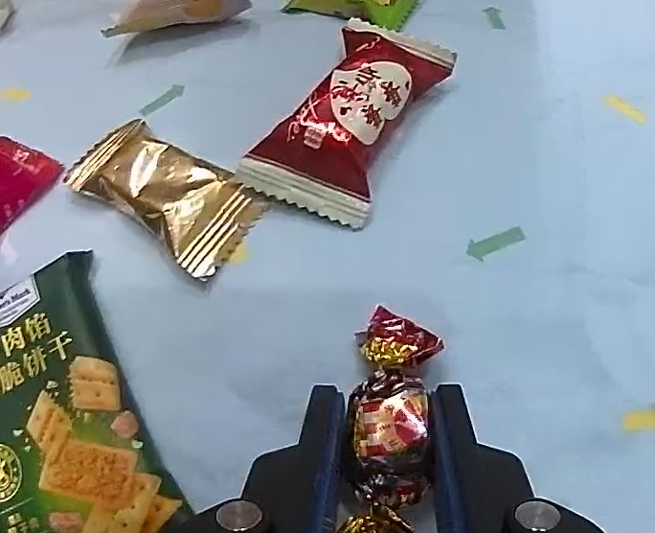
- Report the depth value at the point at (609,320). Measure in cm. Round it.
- approximately 13 cm
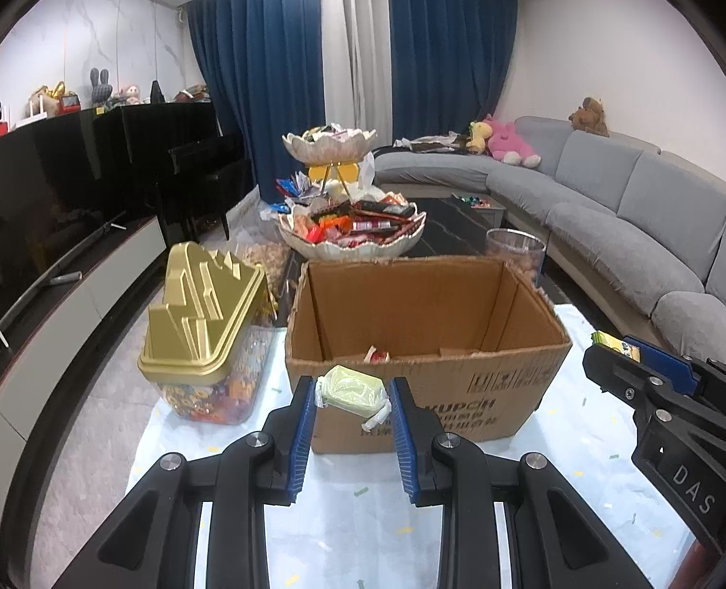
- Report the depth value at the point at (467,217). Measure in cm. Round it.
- approximately 87 cm
